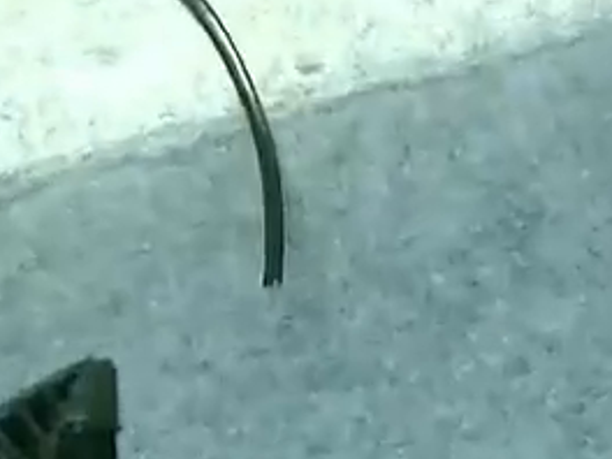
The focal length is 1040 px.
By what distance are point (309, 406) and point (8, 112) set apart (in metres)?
0.121

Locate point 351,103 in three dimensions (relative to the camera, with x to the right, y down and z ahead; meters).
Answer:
(0.014, -0.038, 0.318)

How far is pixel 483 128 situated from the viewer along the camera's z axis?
0.323m

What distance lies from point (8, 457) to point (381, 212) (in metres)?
0.215

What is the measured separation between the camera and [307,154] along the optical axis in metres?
0.312

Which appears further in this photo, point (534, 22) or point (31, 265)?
point (534, 22)

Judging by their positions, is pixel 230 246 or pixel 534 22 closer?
pixel 230 246

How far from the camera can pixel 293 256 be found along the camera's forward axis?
304 millimetres

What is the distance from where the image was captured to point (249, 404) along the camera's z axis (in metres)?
0.293

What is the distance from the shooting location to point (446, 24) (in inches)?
12.95

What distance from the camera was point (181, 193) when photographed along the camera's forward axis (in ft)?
0.992

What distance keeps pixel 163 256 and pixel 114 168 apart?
3.0 cm

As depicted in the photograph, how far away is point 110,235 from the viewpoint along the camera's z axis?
296mm

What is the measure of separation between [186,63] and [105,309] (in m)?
0.078

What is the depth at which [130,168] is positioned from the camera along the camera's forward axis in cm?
30.1

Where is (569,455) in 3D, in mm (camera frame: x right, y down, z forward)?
(73, 63, 307)

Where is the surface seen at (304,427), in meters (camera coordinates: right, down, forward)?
(-0.001, 0.055, 0.294)

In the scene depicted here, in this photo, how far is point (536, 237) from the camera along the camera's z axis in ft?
1.045

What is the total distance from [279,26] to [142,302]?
95mm

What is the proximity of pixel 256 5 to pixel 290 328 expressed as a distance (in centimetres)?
9.9
